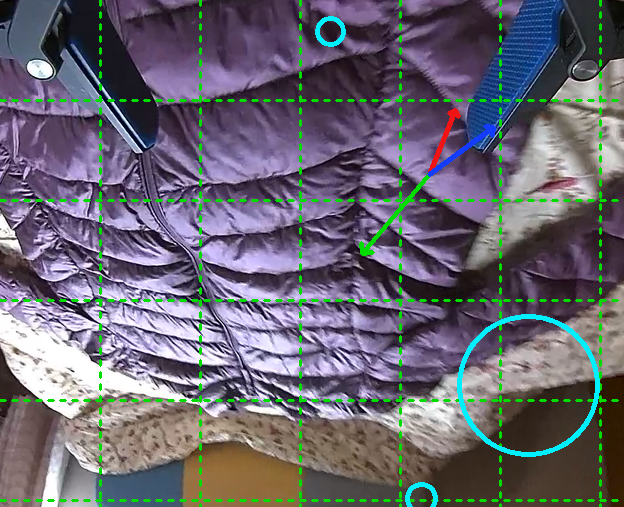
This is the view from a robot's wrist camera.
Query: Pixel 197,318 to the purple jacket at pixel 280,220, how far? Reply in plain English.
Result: Around 19.8 cm, point to point.
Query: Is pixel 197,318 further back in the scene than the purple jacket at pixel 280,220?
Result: yes
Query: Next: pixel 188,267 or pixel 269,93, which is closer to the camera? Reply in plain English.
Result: It's pixel 269,93.
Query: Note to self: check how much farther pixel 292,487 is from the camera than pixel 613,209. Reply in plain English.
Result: By about 72.7 cm.
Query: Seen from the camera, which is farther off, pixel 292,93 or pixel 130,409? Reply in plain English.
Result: I think pixel 130,409.
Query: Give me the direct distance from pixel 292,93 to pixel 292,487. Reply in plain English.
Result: My estimate is 108.4 cm.
